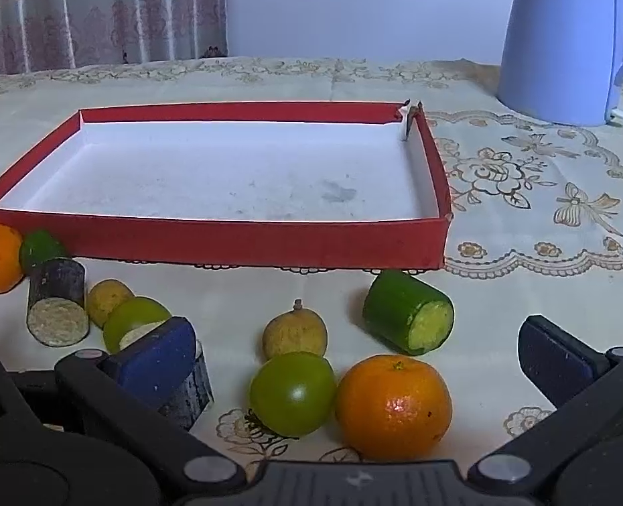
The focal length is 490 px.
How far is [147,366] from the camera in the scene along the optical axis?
104mm

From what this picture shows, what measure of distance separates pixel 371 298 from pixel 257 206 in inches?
5.42

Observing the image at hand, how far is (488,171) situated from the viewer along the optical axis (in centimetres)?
38.3

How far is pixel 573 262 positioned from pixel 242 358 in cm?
20.7

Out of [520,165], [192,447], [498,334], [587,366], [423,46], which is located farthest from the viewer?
[423,46]

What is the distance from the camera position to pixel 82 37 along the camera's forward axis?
0.978 meters

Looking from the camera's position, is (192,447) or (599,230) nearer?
(192,447)

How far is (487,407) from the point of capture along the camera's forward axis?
201 millimetres

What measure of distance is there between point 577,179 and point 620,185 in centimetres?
4.1

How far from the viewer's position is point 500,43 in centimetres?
103.9

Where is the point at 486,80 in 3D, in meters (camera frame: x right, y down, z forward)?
(0.233, -0.230, 0.613)

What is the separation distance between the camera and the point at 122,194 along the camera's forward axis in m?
0.357

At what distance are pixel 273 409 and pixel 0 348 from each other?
15.8 cm

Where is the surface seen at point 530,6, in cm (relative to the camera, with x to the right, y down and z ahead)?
(23.8, -26.8, 46.3)

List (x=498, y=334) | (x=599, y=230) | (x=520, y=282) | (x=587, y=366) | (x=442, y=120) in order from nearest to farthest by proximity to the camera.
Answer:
(x=587, y=366), (x=498, y=334), (x=520, y=282), (x=599, y=230), (x=442, y=120)

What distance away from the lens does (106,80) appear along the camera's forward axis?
62.9 cm

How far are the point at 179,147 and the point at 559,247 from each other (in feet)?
1.033

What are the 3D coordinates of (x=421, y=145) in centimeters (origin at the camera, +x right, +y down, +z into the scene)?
(8.5, -8.3, 37.5)

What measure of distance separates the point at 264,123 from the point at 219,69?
0.277m

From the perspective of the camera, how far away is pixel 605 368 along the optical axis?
0.084 m

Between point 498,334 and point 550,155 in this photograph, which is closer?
point 498,334

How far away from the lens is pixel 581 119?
48.6cm
